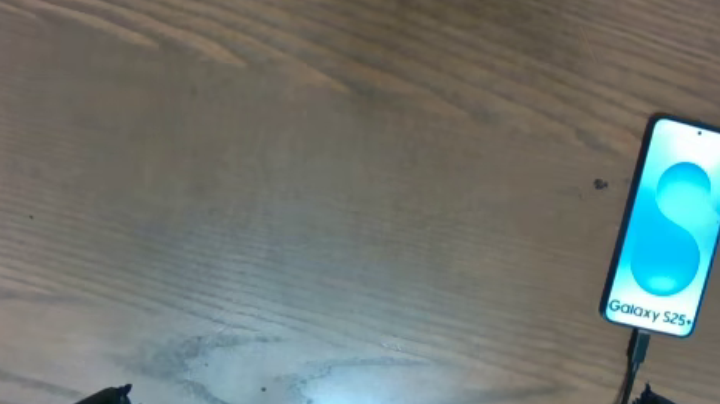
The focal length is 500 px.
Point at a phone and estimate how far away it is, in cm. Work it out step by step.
Location: (691, 156)
Endpoints: (645, 329), (699, 122)
Apparent span = sqrt((699 - 645)^2 + (329 - 122)^2) = 214 px
Real span ≈ 16.1 cm
Distance = focal length * real span / apparent span = 500 * 16.1 / 214 = 37.6 cm
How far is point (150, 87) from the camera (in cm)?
34.1
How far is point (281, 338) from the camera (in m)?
0.37
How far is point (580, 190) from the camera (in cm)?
37.6
